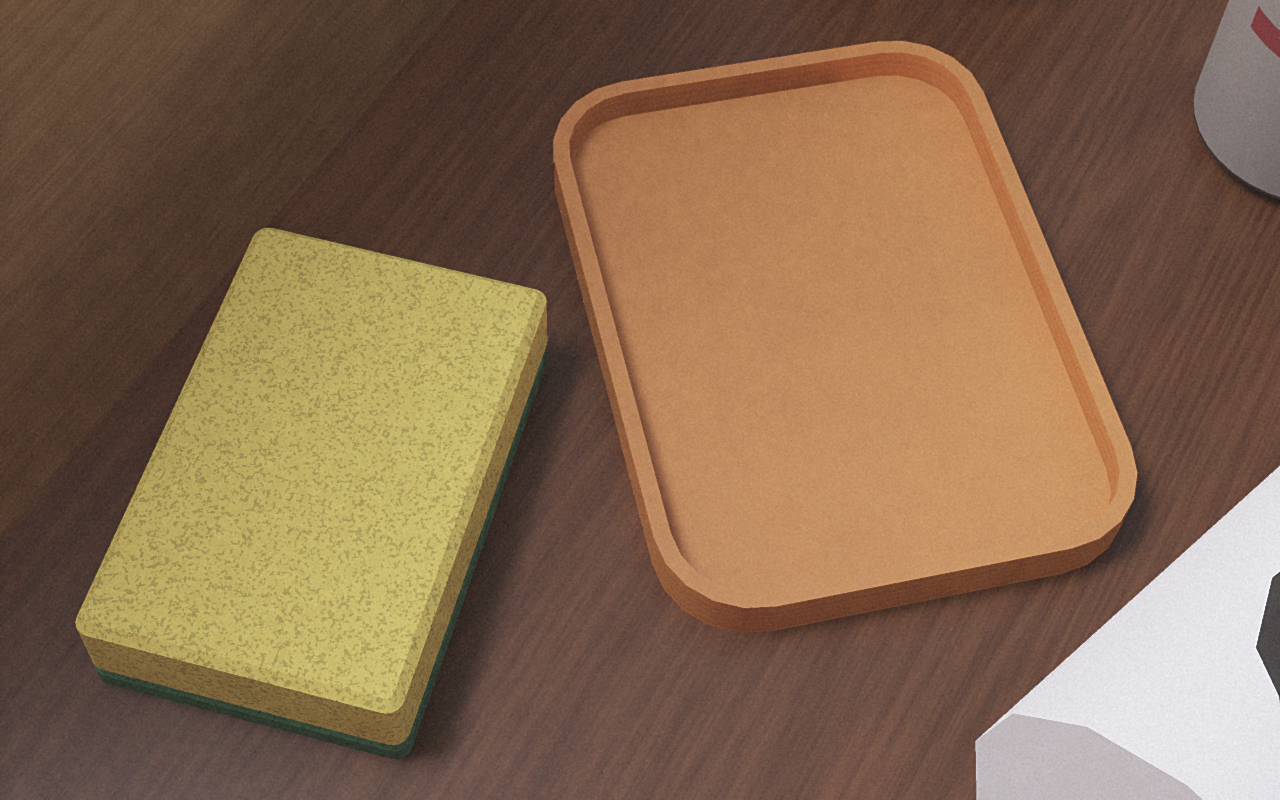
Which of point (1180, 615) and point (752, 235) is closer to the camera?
point (1180, 615)

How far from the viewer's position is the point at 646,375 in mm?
445

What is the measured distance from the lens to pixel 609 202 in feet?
1.543

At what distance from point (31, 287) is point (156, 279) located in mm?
60

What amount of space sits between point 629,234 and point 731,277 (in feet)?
0.085

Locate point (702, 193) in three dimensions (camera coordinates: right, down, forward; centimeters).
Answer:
(1.5, -4.8, 47.3)

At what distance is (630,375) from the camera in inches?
17.52

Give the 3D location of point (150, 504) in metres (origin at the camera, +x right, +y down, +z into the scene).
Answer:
(-0.096, 0.021, 0.399)

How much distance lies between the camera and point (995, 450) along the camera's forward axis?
0.437 metres

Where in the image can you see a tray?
(834,337)

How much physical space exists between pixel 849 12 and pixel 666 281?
3.85 inches

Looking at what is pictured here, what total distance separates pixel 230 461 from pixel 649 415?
91mm

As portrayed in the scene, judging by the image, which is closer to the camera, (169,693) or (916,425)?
(169,693)

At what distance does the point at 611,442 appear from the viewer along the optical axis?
0.439m

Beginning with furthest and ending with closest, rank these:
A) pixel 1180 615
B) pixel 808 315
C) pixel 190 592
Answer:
1. pixel 808 315
2. pixel 190 592
3. pixel 1180 615

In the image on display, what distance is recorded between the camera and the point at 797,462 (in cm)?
43.4

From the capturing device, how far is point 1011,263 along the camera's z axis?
0.464m

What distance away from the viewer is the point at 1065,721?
0.211m
